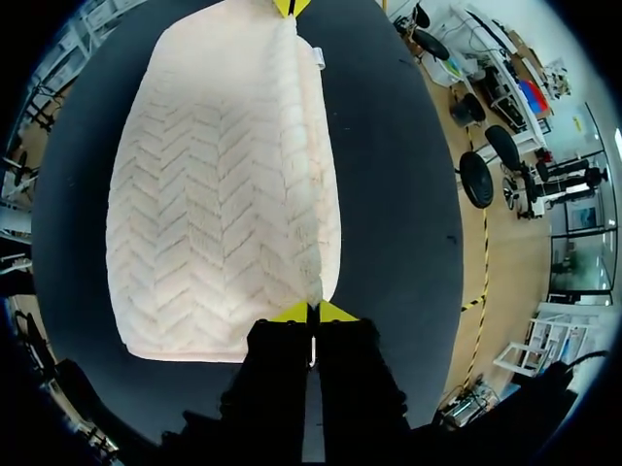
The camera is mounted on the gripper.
How far away from the viewer does pixel (184, 233) sit in centimetres? Number only.
Answer: 12.4
How far would I have to move to get from pixel (453, 120) to pixel (378, 239) in a straight line in centimetres? Number only.
Answer: 164.4
Please tell me the depth of pixel (453, 120) as seen from the camera. [centimetres] Number only.
Answer: 115.2
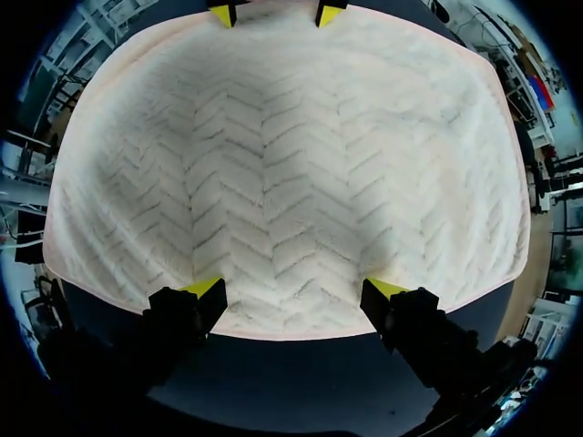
How far away from the viewer does pixel (419, 276) sit in centimetres? Number only.
Answer: 10.7
How far would I have to move to get from pixel (444, 269) to pixel (319, 172) in a straight line in centimetres? Number only.
Answer: 11.7
Please tell me the depth of pixel (250, 323) as seen from the camera. [centimetres] Number only.
Answer: 10.5
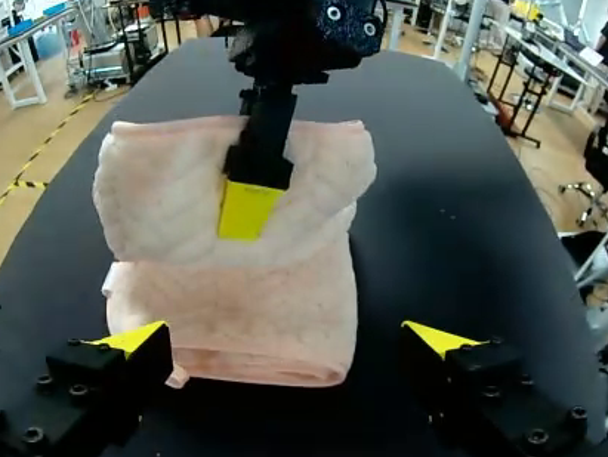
How far away from the viewer does pixel (410, 142) sit in centimetres? Number only.
Answer: 40.7
How far would I have to move to get from pixel (410, 142) to pixel (45, 207) in a straight line in centimetres? Number only.
Answer: 48.5
Please tell me the depth of pixel (49, 401) as seen from the camera. [centimetres] Number only.
Answer: 4.7
